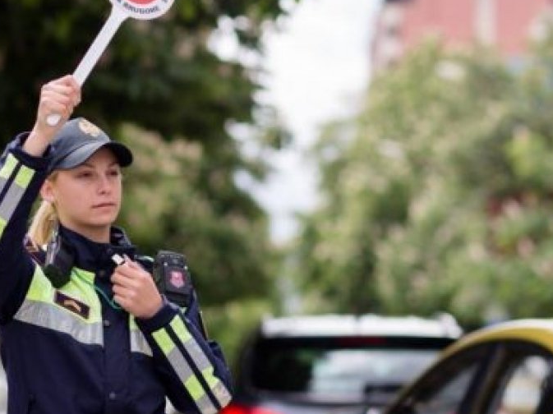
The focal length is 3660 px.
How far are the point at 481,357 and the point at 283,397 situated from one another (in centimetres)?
630

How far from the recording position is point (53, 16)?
25.2 m

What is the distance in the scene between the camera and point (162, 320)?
8.55 m

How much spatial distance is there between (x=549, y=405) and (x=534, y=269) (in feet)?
191

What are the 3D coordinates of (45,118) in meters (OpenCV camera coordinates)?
(-0.52, -0.20, 8.17)

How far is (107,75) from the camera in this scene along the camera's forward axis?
2698cm

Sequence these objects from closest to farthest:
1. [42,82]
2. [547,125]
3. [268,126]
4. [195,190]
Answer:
[42,82] < [268,126] < [195,190] < [547,125]

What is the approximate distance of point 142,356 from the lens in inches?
340

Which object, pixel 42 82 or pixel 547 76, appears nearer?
pixel 42 82

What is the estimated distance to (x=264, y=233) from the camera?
73062 mm

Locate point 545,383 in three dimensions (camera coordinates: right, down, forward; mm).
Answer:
(895, 587, 12189)

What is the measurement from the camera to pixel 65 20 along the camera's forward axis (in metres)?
24.6

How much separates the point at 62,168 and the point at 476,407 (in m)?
4.85

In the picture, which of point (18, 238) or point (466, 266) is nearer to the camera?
point (18, 238)

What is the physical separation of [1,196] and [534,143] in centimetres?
6118

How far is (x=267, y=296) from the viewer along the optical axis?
73368mm

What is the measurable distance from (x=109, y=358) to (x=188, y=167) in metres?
56.6

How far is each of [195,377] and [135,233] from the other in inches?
1744

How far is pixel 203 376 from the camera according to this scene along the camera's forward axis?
8.80m

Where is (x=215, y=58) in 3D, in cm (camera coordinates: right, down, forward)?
(-49, -119, 2945)

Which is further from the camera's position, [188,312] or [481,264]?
[481,264]

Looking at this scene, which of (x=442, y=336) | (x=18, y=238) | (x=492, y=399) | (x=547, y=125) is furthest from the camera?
(x=547, y=125)

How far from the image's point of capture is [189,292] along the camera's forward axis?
29.3 ft
